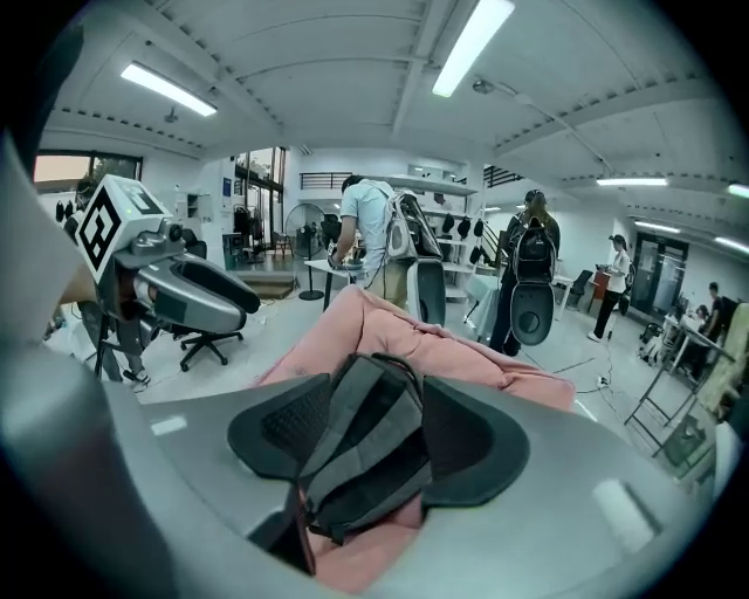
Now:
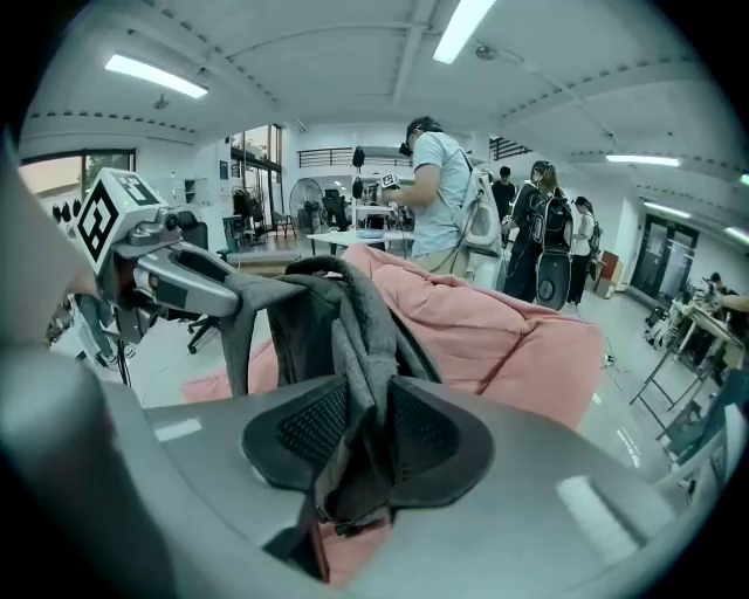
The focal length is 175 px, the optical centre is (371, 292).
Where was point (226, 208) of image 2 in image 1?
[226, 225]
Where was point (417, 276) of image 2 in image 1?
[406, 323]
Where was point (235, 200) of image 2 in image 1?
[236, 217]
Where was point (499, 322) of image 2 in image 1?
[479, 376]
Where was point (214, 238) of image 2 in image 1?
[213, 254]
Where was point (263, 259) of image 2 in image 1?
[260, 278]
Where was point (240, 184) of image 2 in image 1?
[242, 202]
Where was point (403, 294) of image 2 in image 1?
[392, 342]
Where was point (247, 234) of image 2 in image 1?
[245, 251]
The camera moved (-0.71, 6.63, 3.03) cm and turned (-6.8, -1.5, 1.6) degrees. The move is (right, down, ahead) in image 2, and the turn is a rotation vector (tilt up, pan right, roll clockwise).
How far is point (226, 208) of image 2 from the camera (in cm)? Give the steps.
Same point in image 1: (226, 225)
Lens distortion: too large to triangulate
Depth by eye ≈ 335.1 cm
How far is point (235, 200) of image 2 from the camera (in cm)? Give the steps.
Same point in image 1: (236, 217)
Lens distortion: too large to triangulate
Depth by eye ≈ 358.5 cm
